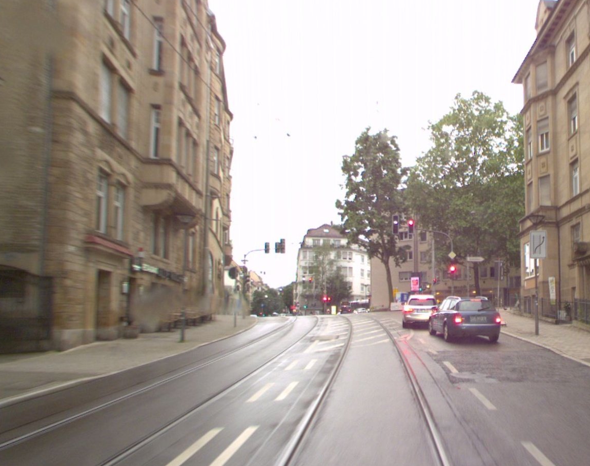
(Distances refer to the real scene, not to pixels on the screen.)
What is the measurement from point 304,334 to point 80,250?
7.61 metres

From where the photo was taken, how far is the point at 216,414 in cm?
662

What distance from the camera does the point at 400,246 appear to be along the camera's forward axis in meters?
63.3

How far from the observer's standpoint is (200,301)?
30.5 meters

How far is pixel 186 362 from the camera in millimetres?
12686

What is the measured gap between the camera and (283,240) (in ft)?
150

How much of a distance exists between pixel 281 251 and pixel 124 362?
32.8 m

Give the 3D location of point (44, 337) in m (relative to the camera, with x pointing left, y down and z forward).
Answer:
(6.39, 2.86, 15.24)

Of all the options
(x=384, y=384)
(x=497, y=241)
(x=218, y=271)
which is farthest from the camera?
(x=497, y=241)

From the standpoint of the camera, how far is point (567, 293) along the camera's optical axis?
23.5 m

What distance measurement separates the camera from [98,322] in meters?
18.3

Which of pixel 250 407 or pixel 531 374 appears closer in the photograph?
pixel 250 407

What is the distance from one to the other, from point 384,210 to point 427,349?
5066 centimetres

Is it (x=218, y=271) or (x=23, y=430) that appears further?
(x=218, y=271)

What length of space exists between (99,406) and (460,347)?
9.25 m

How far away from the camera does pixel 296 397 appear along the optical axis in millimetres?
7293

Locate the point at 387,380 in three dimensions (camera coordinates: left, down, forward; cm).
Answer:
(-160, 251, 831)

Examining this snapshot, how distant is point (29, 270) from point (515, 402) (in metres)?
13.6

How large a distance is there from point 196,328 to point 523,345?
49.3 ft

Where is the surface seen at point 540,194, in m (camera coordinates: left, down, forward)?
(-13.99, -2.36, 26.42)

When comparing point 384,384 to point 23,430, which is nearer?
point 23,430

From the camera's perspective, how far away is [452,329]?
14.5m

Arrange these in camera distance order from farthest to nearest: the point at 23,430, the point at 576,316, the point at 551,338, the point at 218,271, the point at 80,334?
the point at 218,271
the point at 576,316
the point at 80,334
the point at 551,338
the point at 23,430
